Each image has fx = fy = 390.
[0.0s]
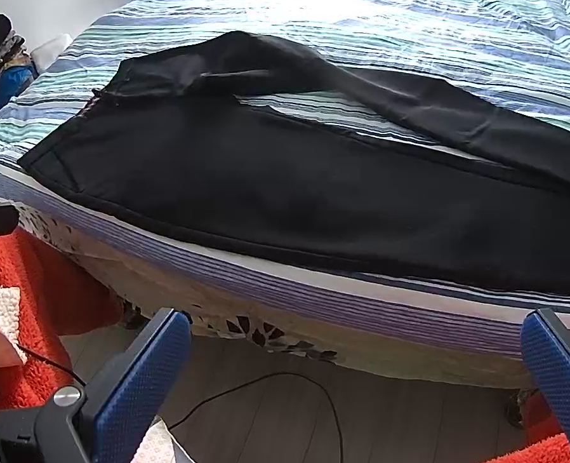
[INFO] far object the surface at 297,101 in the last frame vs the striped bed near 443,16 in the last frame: the striped bed near 443,16 in the last frame
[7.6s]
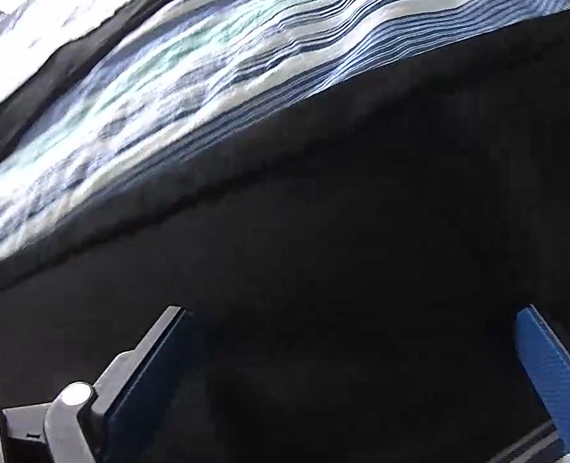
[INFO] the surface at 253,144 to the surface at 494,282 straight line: 9.5 cm
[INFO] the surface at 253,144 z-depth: 14.1 cm
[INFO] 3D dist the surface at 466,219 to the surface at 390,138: 3.8 cm
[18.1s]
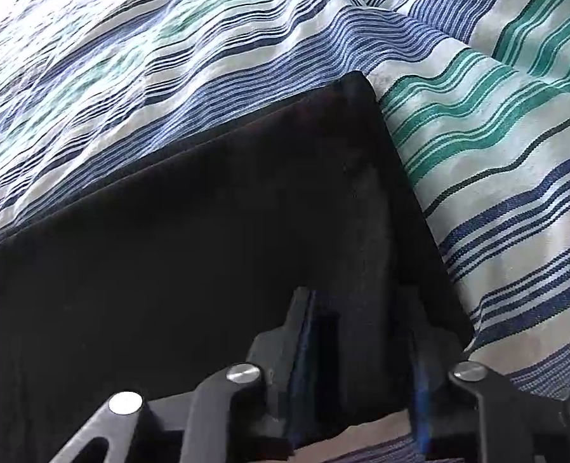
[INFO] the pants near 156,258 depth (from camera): 16.6 cm
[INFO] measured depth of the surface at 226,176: 16.9 cm
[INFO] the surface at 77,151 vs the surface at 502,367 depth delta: 12.3 cm
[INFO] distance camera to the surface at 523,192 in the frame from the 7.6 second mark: 10.7 cm
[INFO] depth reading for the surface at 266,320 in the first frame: 48.5 cm
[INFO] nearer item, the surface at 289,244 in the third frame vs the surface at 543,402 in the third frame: the surface at 543,402 in the third frame
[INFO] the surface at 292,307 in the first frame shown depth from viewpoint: 36.5 cm
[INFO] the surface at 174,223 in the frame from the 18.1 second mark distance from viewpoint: 16.9 cm
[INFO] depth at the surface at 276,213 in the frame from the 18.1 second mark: 15.8 cm
